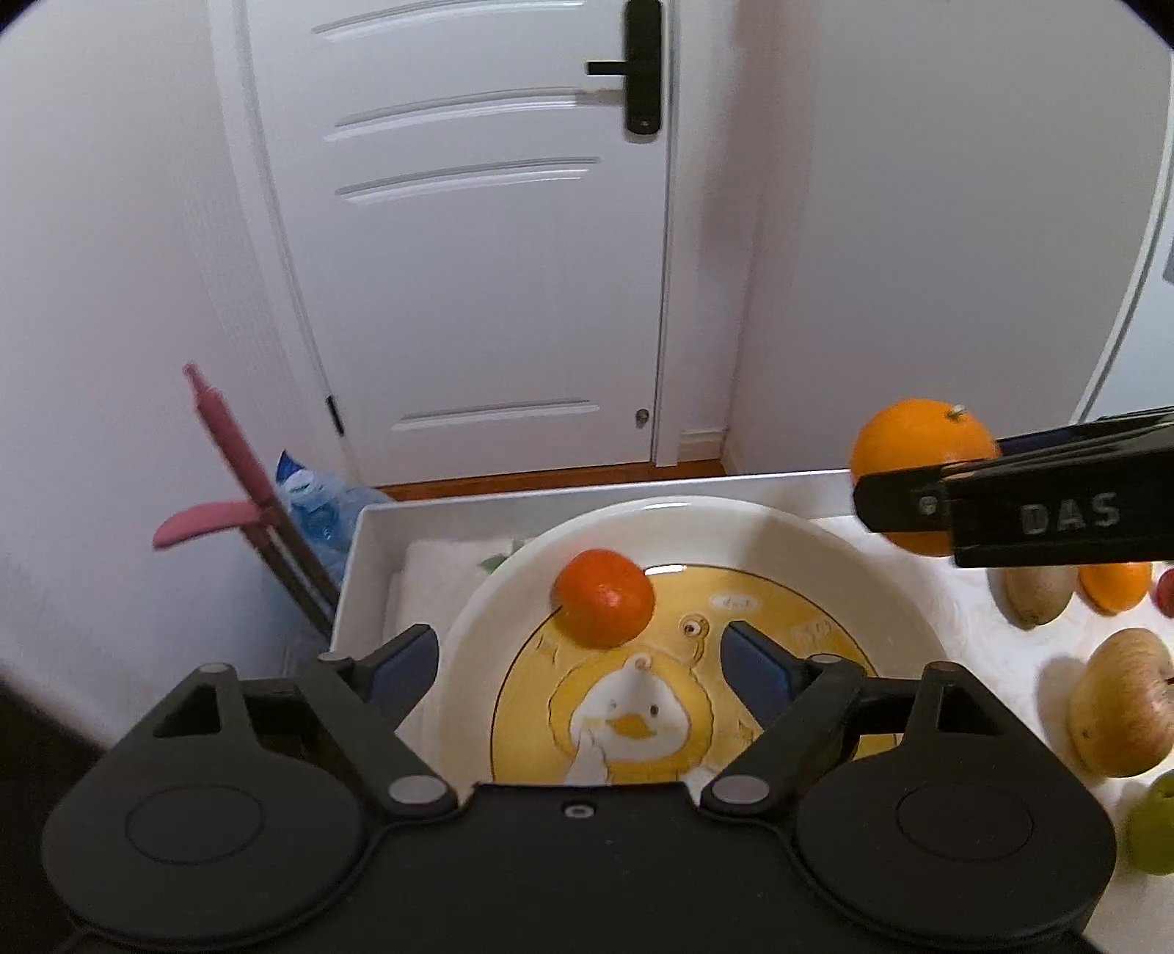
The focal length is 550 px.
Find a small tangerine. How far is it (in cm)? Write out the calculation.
Position in the image: (605, 595)
Endpoints: (565, 565), (639, 633)
Size in pixels = √((639 − 565)² + (633 − 565)²) = 100 px
Actual size ≈ 3.9 cm
Distance = focal length × actual size / size in pixels = 550 × 3.9 / 100 = 21.4 cm
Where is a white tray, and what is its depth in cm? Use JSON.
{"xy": [367, 543], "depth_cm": 22.6}
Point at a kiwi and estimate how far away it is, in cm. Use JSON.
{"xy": [1037, 594], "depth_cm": 20.8}
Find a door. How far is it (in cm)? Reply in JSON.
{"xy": [469, 257], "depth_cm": 95.3}
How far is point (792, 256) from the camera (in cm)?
84.1
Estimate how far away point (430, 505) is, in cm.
23.6
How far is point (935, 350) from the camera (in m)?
0.531
